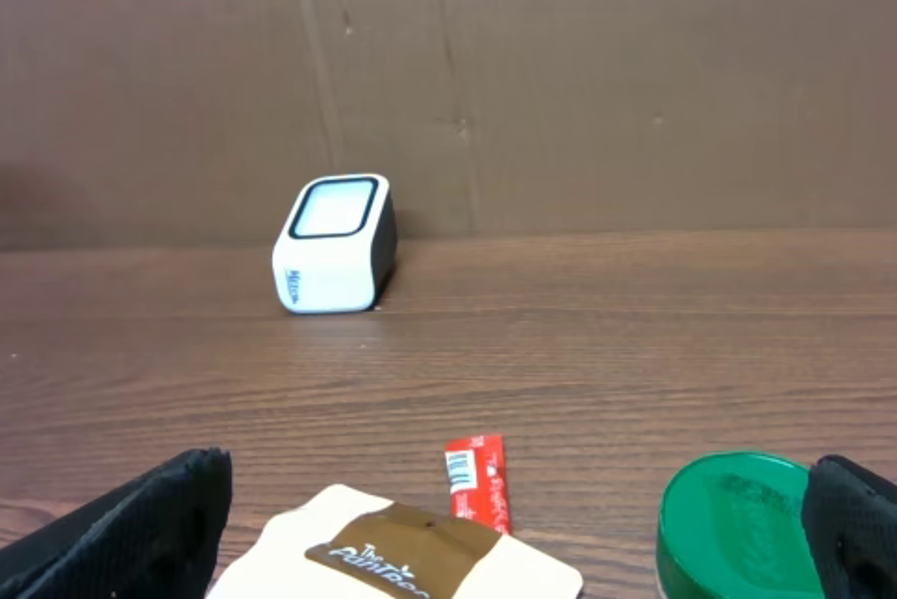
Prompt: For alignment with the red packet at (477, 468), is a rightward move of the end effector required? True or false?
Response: False.

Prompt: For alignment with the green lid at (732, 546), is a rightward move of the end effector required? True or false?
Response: True.

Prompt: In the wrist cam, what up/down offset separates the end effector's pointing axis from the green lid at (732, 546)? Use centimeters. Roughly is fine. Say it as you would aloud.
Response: Down by nine centimetres.

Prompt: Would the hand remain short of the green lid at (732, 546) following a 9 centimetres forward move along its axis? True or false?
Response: False.

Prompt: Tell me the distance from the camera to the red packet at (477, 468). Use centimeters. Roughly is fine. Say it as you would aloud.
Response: Thirty-four centimetres.

